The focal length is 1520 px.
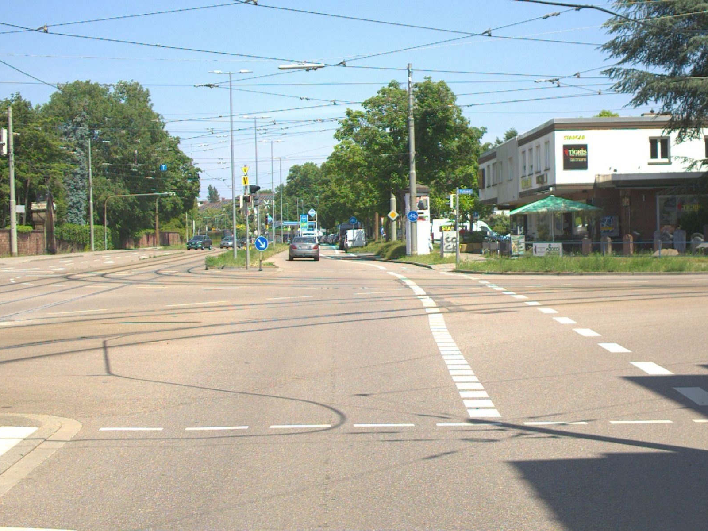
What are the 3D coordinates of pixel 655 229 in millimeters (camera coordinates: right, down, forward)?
(14658, -1749, 73787)

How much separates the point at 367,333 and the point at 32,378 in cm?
760

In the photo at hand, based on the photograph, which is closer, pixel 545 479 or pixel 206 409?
pixel 545 479

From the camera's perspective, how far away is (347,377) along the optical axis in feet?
52.2

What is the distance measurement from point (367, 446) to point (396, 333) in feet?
38.2

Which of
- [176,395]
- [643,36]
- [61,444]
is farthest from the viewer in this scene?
[643,36]

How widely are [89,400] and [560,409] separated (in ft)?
14.2

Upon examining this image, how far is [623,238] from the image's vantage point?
63.8m

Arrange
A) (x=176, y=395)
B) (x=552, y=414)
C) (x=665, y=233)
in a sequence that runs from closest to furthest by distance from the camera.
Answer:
1. (x=552, y=414)
2. (x=176, y=395)
3. (x=665, y=233)

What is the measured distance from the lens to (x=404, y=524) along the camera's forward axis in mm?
8026

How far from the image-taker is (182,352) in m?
19.4

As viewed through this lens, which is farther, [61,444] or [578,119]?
[578,119]

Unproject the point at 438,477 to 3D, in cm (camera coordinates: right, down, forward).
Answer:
(54, 134, 962)

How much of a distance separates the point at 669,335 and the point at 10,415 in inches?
448

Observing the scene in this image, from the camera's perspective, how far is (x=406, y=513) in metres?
8.41

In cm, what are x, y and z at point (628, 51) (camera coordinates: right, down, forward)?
(1229, -954, 6799)

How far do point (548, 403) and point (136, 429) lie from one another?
3.73 metres

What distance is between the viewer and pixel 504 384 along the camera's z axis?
49.3 ft

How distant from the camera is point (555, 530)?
793cm

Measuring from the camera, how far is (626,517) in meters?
8.33

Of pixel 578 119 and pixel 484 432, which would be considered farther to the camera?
pixel 578 119

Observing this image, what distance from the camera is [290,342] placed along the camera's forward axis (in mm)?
21006

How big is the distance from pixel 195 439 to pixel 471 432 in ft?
6.88
